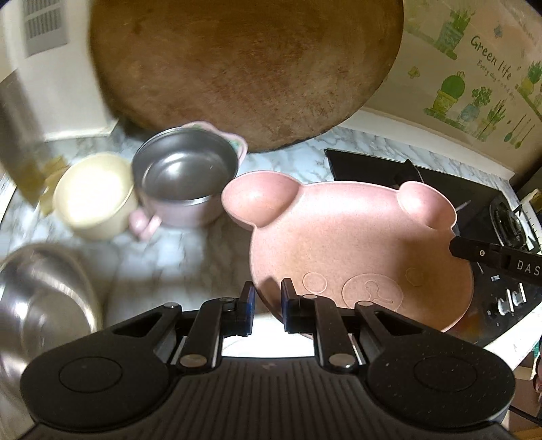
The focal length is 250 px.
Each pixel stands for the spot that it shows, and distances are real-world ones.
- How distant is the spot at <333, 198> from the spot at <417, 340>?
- around 17 cm
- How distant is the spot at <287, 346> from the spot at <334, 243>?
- around 12 cm
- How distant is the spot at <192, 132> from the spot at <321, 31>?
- around 20 cm
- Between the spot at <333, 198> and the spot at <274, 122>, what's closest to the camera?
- the spot at <333, 198>
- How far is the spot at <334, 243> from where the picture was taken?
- around 21 cm
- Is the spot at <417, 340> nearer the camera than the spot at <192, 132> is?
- yes
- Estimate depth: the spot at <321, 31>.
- around 22 cm
